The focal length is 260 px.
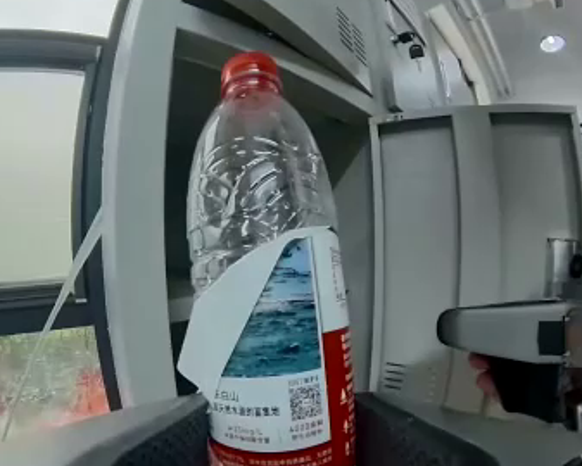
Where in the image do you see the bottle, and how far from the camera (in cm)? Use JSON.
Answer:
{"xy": [278, 356], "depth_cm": 6.8}

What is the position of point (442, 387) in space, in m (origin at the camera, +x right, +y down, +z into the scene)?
(0.192, 0.185, 0.263)

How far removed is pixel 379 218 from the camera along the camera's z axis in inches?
12.30

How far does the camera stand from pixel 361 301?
0.346 meters

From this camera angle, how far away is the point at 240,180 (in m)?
0.086

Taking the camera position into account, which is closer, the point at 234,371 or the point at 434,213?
the point at 234,371

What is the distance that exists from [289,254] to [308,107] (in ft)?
0.890

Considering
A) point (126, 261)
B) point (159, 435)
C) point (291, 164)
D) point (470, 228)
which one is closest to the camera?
point (159, 435)

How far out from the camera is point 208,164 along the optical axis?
9.1cm

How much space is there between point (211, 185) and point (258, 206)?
20 mm

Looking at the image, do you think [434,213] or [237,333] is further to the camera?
[434,213]

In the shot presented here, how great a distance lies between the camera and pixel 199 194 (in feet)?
0.294

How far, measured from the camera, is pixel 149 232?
0.147 meters

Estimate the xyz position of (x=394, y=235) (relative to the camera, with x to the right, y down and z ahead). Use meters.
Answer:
(0.130, 0.001, 0.319)

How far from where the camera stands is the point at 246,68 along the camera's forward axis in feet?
0.371

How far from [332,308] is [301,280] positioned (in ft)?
0.045

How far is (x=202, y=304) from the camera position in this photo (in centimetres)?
7.8

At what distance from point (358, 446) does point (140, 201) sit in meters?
0.166
